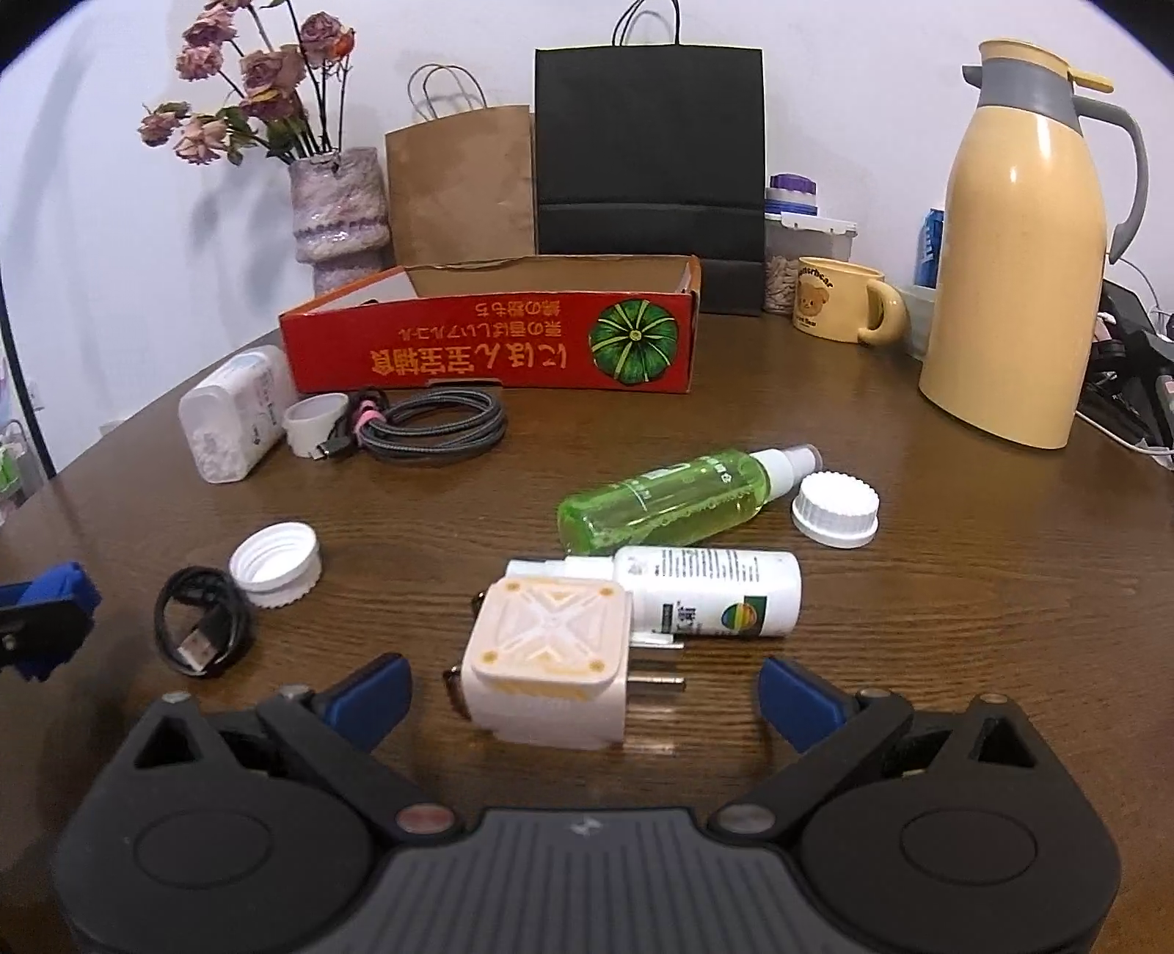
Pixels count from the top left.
### which way does the brown paper bag at pixel (462, 170) move in the image to get to the white charger block at pixel (544, 671), up or down?
down

### In the wrist camera image, does the brown paper bag at pixel (462, 170) need to be moved right or left to be at the green spray bottle?
right

### Answer up or down. In the frame, which way is the white charger block at pixel (544, 671) from the green spray bottle?
down

### Is the brown paper bag at pixel (462, 170) on the right-hand or left-hand side of the yellow mug in this picture?
left

### Given a 3 cm finger opening, is the white charger block at pixel (544, 671) too wide? True or false?
true

### The green spray bottle is where the white charger block at pixel (544, 671) needs to go. Does it have to move closer to the camera or farther from the camera?
farther

### Which horizontal direction in the frame leads the yellow mug to the white charger block at pixel (544, 671)?
left

### What depth direction, closer to the camera or farther from it, takes the white charger block at pixel (544, 671) to the yellow mug?
farther

